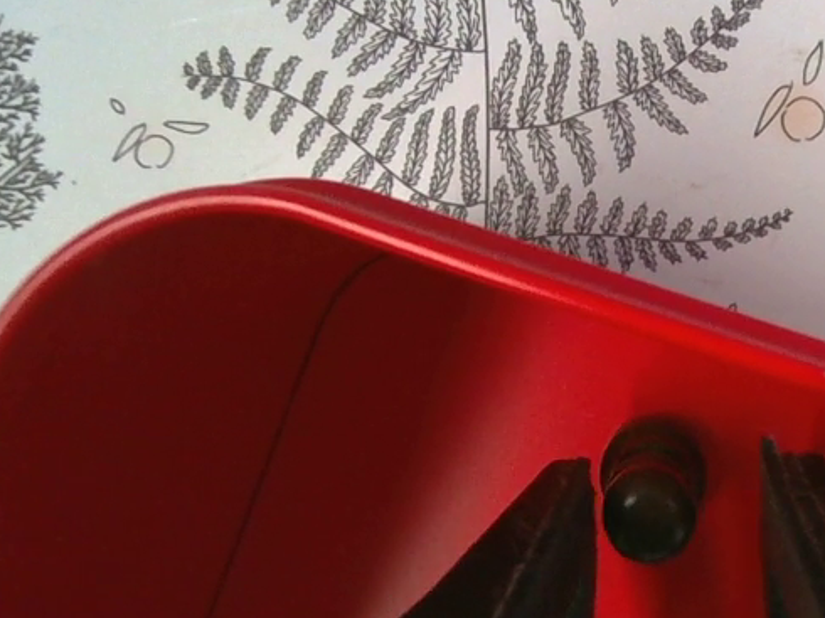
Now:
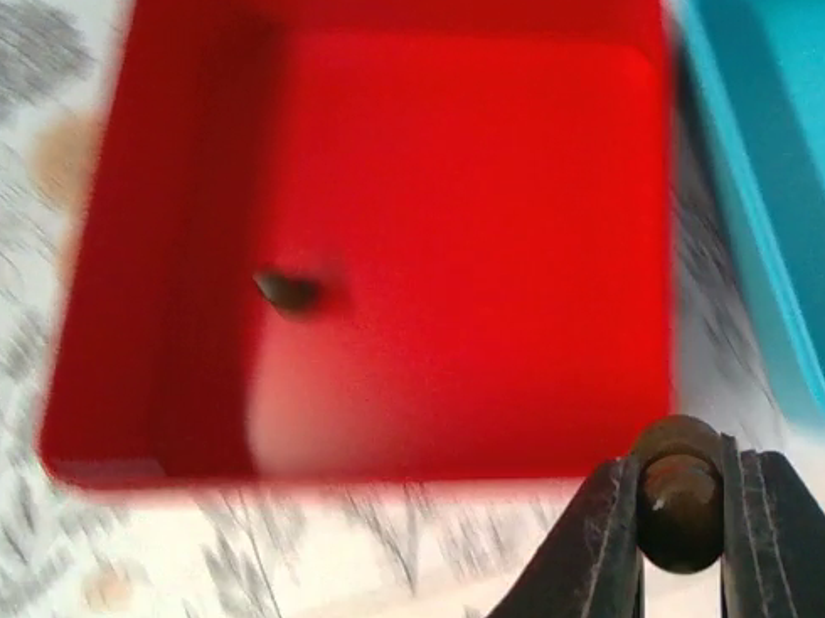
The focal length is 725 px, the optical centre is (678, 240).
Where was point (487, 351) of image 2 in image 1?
out of view
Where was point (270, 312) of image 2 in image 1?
out of view
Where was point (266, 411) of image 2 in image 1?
out of view
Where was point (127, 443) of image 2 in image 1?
out of view
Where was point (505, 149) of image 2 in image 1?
out of view
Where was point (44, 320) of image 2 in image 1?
out of view
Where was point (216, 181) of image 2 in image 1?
out of view
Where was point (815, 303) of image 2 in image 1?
out of view
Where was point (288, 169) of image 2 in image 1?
out of view
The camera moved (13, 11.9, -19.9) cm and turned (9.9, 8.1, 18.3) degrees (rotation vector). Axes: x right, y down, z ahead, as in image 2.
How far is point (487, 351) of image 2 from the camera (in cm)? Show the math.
Match in image 1: out of view, so can't triangulate
Depth by eye ≈ 27.4 cm
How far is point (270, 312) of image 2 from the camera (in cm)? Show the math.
Match in image 1: out of view, so can't triangulate
Depth by eye ≈ 27.1 cm
